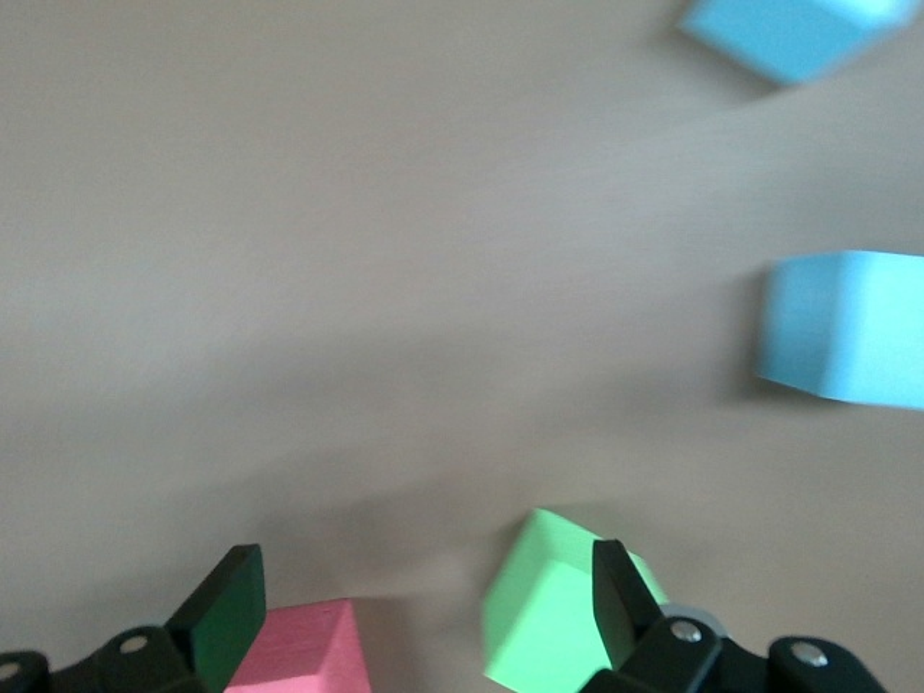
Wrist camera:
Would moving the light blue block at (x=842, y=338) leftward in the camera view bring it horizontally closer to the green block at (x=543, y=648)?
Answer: yes
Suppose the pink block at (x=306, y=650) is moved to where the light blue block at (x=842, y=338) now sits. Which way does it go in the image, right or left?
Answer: right
